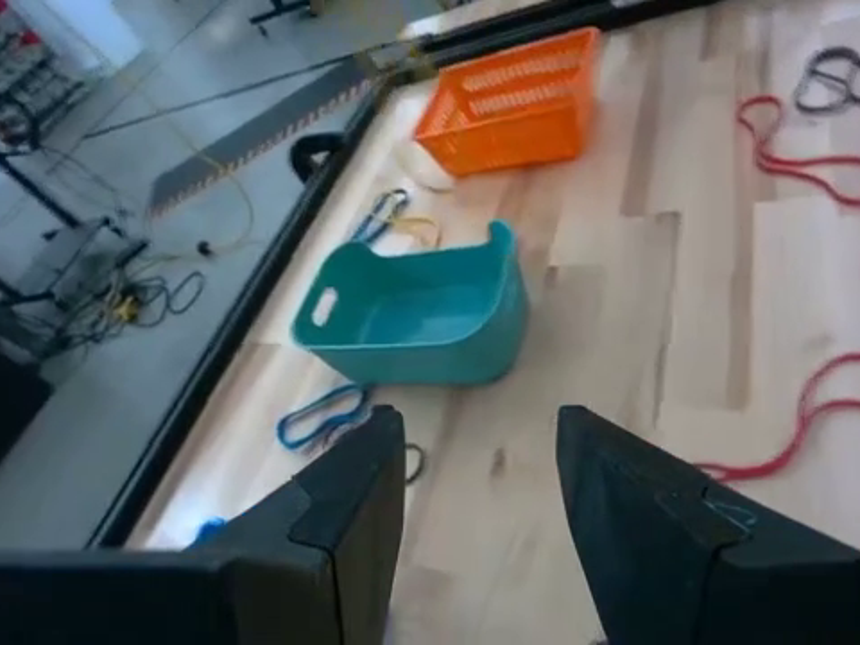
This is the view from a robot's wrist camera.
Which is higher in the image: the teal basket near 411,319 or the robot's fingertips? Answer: In the image, the teal basket near 411,319 appears higher than the robot's fingertips.
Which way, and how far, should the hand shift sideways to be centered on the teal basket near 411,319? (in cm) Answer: 2.5 cm to the left or so.
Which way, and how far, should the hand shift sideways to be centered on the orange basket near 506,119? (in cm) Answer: 4.9 cm to the right or so.
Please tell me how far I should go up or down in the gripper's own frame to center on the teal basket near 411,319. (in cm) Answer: The gripper should go 8.9 cm down.
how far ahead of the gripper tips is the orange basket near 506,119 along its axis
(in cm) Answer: 39.7 cm along the approach axis.
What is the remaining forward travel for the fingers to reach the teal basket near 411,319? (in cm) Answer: The teal basket near 411,319: 31.8 cm.
